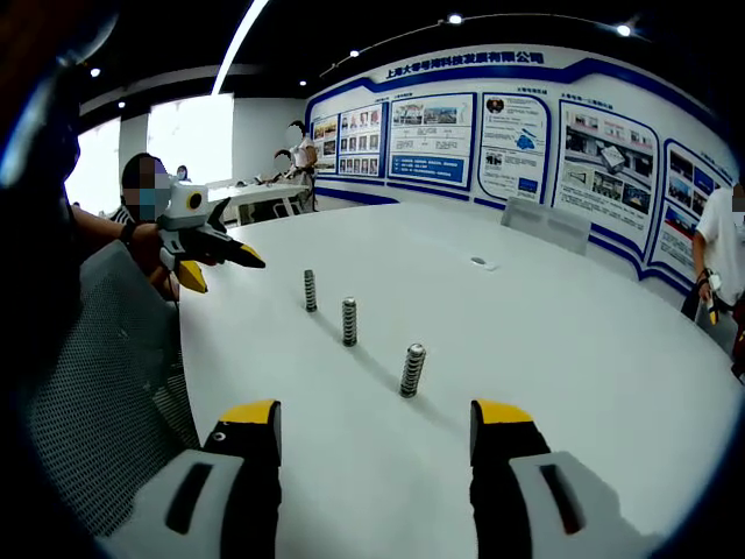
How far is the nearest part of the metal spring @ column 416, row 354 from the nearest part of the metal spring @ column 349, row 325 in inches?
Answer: 3.1
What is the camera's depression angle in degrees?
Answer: 26
